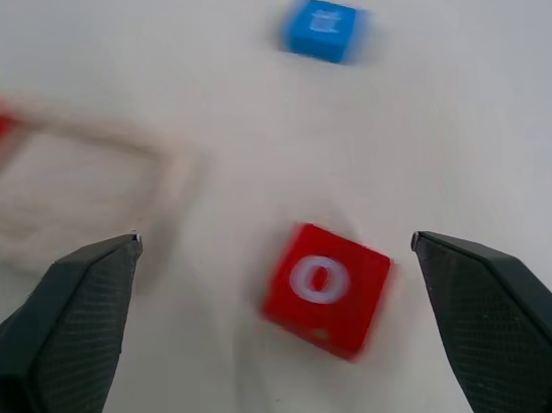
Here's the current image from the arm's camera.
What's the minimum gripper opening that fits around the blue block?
Approx. 0.030 m

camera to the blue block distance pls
Approx. 0.174 m

